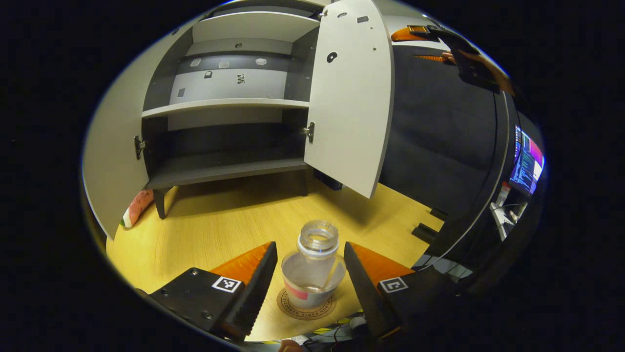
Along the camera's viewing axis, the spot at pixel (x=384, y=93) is 8 inches out.
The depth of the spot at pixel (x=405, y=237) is 14 inches.
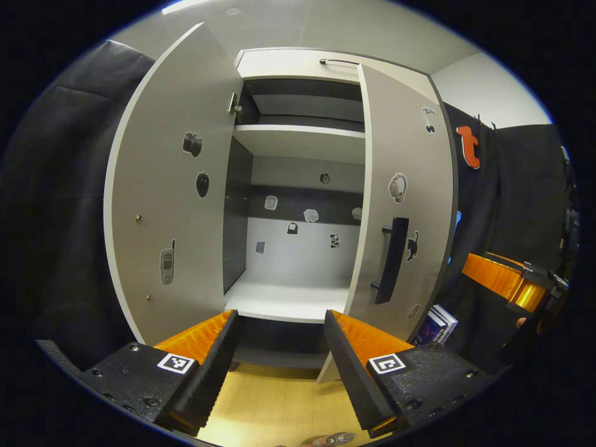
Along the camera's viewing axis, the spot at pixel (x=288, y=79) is 13 inches out.
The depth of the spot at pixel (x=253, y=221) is 25 inches.
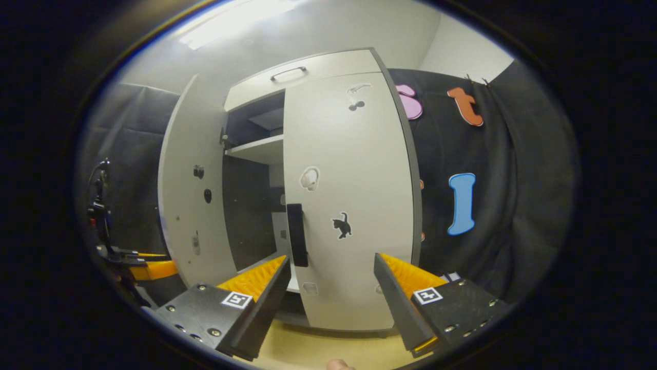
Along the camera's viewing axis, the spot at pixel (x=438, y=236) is 23 inches out.
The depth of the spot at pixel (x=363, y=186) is 11 inches.
